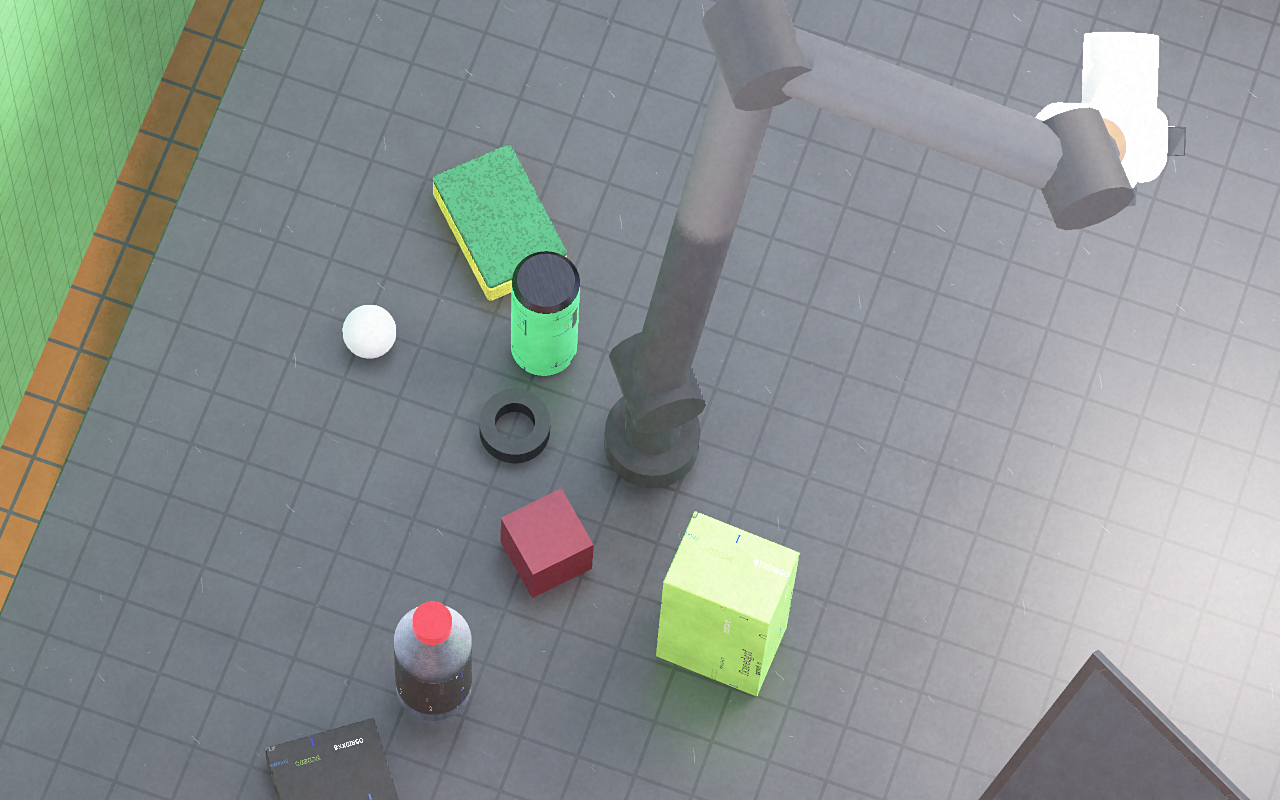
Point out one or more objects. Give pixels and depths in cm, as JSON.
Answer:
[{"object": "bottle", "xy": [433, 661], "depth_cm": 364.3}, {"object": "cube", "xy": [546, 543], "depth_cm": 375.0}]

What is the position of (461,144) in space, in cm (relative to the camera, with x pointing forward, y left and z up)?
(393.7, 14.6, 20.8)

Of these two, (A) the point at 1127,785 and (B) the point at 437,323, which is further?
(B) the point at 437,323

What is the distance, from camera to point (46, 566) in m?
3.79

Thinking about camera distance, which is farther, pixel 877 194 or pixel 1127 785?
pixel 877 194

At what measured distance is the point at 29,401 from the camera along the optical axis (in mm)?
4512

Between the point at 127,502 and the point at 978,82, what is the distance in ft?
2.56

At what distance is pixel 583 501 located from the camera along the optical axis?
382.1 cm

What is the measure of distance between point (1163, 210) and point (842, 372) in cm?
30.2

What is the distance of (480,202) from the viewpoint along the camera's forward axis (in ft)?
12.74

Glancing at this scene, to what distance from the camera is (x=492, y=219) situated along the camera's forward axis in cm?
387.8

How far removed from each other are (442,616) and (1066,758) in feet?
1.59

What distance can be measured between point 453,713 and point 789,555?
30.9cm

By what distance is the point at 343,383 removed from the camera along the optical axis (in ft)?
12.64

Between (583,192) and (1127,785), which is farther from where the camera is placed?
(583,192)

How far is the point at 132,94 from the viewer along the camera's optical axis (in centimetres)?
454.5

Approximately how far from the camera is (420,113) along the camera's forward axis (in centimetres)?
394.6

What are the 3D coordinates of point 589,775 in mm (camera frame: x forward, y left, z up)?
(3735, 39, -290)
